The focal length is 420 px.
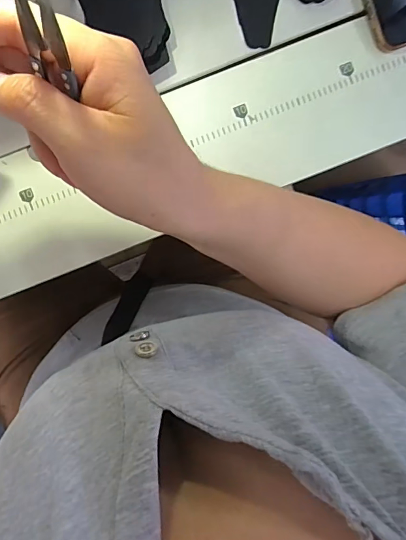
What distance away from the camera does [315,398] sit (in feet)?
0.723

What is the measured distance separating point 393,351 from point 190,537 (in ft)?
0.507

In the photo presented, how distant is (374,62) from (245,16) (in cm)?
12.0

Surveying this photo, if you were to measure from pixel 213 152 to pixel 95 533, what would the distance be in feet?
0.934

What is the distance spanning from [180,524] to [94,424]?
5.7 cm

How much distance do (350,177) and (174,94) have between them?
1.110 metres

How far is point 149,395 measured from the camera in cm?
20.5

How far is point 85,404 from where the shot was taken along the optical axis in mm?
224

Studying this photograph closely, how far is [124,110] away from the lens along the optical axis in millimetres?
160

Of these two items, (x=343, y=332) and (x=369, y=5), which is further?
(x=369, y=5)

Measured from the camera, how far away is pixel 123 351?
0.779ft

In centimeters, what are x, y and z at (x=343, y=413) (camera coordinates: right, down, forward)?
(6.0, 6.3, 21.3)

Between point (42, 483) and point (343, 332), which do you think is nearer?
point (42, 483)

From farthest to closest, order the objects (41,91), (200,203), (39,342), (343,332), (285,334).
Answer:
(39,342) > (343,332) > (285,334) > (200,203) > (41,91)

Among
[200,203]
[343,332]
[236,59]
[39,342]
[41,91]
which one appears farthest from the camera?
[39,342]

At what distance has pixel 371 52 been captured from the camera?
378 mm

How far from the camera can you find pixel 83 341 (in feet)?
1.406

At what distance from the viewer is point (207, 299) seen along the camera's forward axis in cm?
45.5

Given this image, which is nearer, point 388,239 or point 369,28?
point 388,239

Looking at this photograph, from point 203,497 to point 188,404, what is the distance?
44 millimetres

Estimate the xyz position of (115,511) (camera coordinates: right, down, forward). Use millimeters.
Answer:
(-39, 100, 184)

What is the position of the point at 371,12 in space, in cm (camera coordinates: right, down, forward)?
(13.9, -22.2, 36.5)

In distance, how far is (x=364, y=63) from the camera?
1.237ft
